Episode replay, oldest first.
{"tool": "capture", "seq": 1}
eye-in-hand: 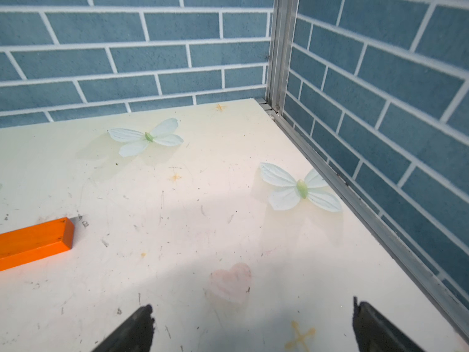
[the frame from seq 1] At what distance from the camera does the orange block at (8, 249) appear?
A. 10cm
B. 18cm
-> B
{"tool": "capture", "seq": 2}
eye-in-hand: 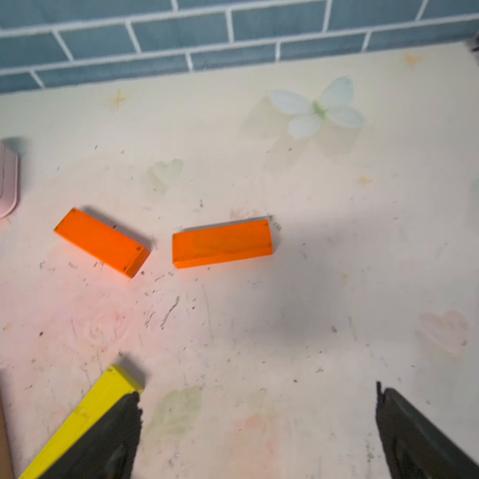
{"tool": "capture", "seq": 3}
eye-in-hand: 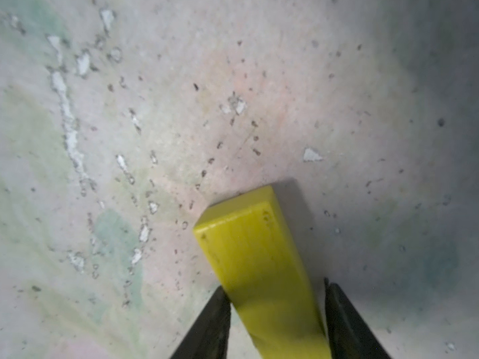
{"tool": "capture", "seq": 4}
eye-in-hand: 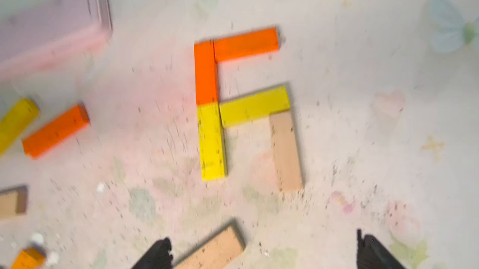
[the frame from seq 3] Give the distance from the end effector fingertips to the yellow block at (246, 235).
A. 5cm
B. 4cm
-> B
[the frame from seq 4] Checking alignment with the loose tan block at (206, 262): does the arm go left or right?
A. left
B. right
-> A
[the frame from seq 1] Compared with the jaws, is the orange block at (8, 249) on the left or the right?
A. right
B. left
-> B
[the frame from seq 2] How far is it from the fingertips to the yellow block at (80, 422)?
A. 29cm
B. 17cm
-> B
